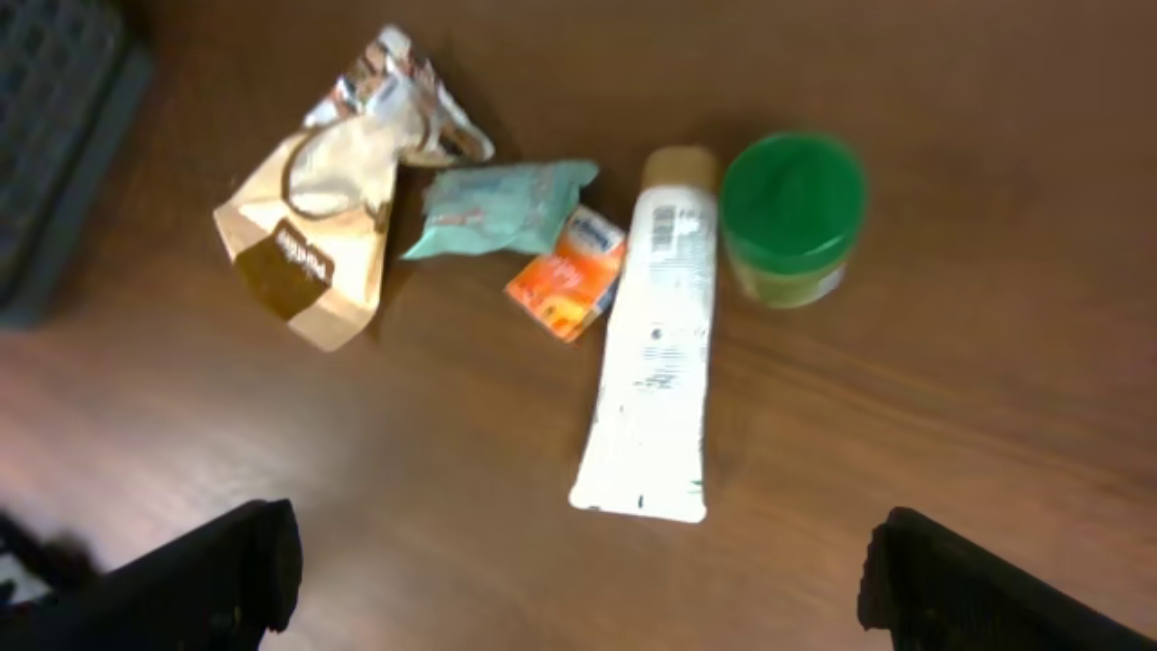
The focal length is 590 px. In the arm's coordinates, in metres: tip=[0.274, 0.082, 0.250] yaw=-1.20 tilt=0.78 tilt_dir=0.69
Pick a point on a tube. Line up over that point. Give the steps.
Tube: pixel (655, 335)
Spot straight below the gripper: (710, 514)
Offset right in the image ~ -0.022 m
Offset up in the image ~ 0.096 m
Image right, in the arm's axes = (cos(yaw), sin(yaw)) = (cos(-1.20), sin(-1.20)) = (0.362, -0.932)
Image up, in the arm's axes = (-sin(yaw), cos(yaw)) = (0.932, 0.362)
Move = offset right * image right + offset up * image up = -0.022 * (0.362, -0.932) + 0.096 * (0.932, 0.362) = (0.082, 0.055) m
New position = tip + move = (0.274, 0.082) + (0.082, 0.055) = (0.356, 0.137) m
Length of the move = sqrt(0.082**2 + 0.055**2) = 0.099 m
Lined up before the move (within 0.02 m)? 0.099 >= 0.02, so no
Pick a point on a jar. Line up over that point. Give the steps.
Jar: pixel (792, 214)
Spot straight below the gripper: (710, 514)
Offset right in the image ~ 0.053 m
Offset up in the image ~ 0.137 m
Image right, in the arm's axes = (cos(yaw), sin(yaw)) = (cos(-1.20), sin(-1.20)) = (0.362, -0.932)
Image up, in the arm's axes = (-sin(yaw), cos(yaw)) = (0.932, 0.362)
Move = offset right * image right + offset up * image up = 0.053 * (0.362, -0.932) + 0.137 * (0.932, 0.362) = (0.147, 0.000) m
New position = tip + move = (0.274, 0.082) + (0.147, 0.000) = (0.421, 0.082) m
Length of the move = sqrt(0.147**2 + 0.000**2) = 0.147 m
Lined up before the move (within 0.02 m)? 0.147 >= 0.02, so no
